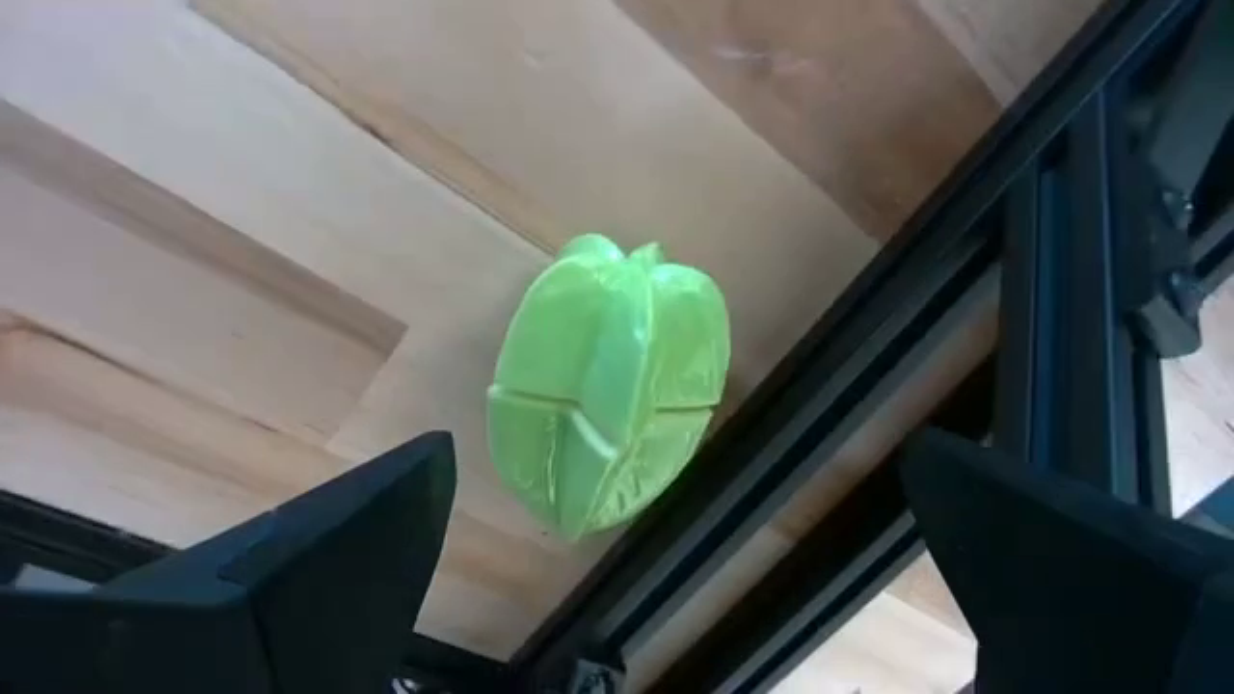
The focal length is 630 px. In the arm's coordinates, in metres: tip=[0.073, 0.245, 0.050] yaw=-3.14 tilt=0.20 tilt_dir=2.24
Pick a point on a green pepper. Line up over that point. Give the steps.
Green pepper: at (614, 388)
Spot straight below the gripper: (661, 386)
Error right in the image ~ -0.010 m
Error up in the image ~ 0.001 m
Image right, in the arm's axes = (cos(yaw), sin(yaw)) = (cos(-3.14), sin(-3.14)) = (-1.000, -0.002)
Image up, in the arm's axes = (-sin(yaw), cos(yaw)) = (0.002, -1.000)
Move = error right * image right + error up * image up = -0.010 * (-1.000, -0.002) + 0.001 * (0.002, -1.000) = (0.010, -0.001) m
New position = tip + move = (0.073, 0.245) + (0.010, -0.001) = (0.083, 0.244) m
Length of the move = sqrt(0.010**2 + (-0.001)**2) = 0.010 m
Lined up before moving (within 0.02 m)? 0.010 < 0.02, so yes
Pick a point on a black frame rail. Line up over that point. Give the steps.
Black frame rail: at (868, 388)
Spot straight below the gripper: (661, 386)
Error right in the image ~ 0.059 m
Error up in the image ~ -0.019 m
Image right, in the arm's axes = (cos(yaw), sin(yaw)) = (cos(-3.14), sin(-3.14)) = (-1.000, -0.002)
Image up, in the arm's axes = (-sin(yaw), cos(yaw)) = (0.002, -1.000)
Move = error right * image right + error up * image up = 0.059 * (-1.000, -0.002) + (-0.019) * (0.002, -1.000) = (-0.059, 0.019) m
New position = tip + move = (0.073, 0.245) + (-0.059, 0.019) = (0.014, 0.264) m
Length of the move = sqrt((-0.059)**2 + 0.019**2) = 0.062 m
Lined up before moving (within 0.02 m)? 0.062 >= 0.02, so no
